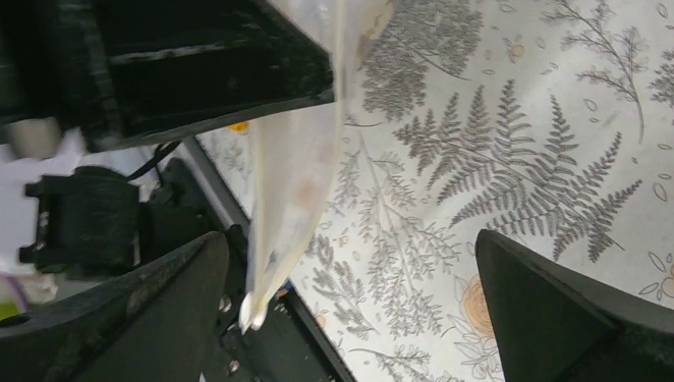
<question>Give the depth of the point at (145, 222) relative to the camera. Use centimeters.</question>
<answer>around 38.1 cm</answer>
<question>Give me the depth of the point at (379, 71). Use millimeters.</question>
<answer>around 342 mm</answer>
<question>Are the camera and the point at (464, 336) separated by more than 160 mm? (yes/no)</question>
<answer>yes</answer>
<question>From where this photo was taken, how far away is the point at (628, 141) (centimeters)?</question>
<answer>around 23.0 cm</answer>
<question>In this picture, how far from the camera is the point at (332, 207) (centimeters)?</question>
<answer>around 35.2 cm</answer>
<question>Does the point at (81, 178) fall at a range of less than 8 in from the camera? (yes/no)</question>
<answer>no</answer>
